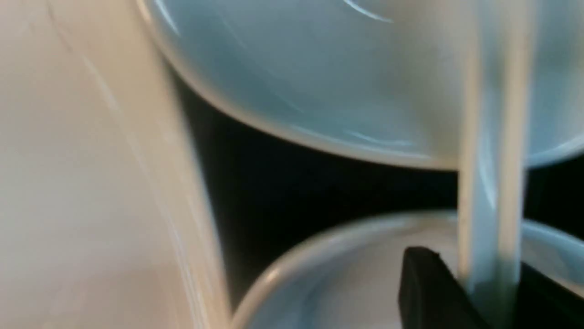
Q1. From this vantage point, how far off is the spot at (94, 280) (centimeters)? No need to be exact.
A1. about 15 cm

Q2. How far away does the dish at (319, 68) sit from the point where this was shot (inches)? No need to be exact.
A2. about 5 in

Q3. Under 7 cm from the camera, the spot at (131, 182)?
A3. no

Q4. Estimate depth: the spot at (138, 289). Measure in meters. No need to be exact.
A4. about 0.15 m

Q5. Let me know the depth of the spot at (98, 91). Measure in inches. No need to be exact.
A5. about 5 in

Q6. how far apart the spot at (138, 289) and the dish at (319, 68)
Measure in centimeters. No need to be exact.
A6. about 10 cm

